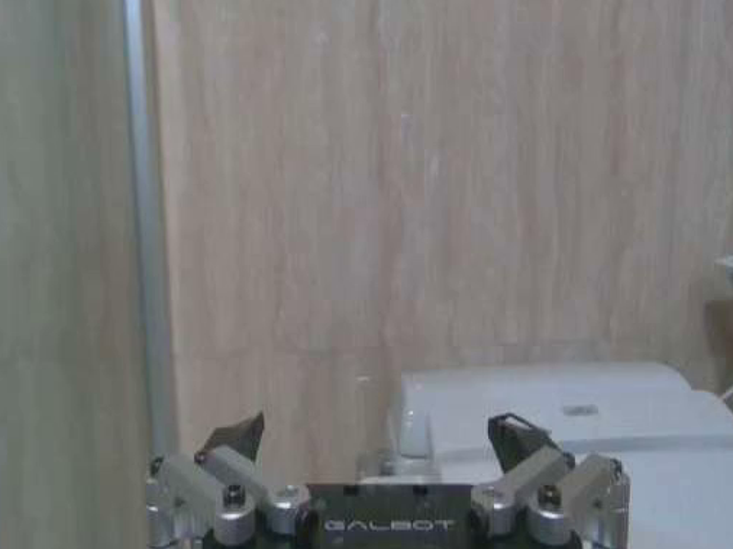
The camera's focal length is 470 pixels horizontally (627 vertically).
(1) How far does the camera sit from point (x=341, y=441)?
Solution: 811 millimetres
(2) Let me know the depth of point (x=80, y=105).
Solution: 671 millimetres
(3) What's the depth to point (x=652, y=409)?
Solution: 584 millimetres
